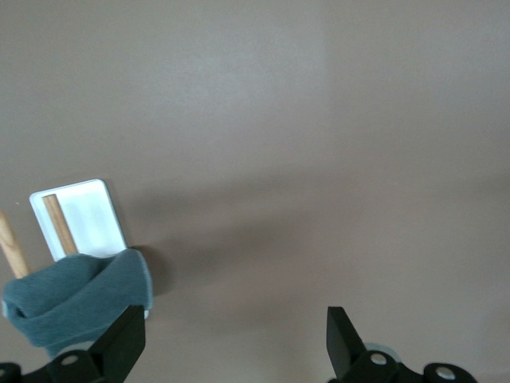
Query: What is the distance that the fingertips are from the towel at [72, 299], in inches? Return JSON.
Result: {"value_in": 11.8}
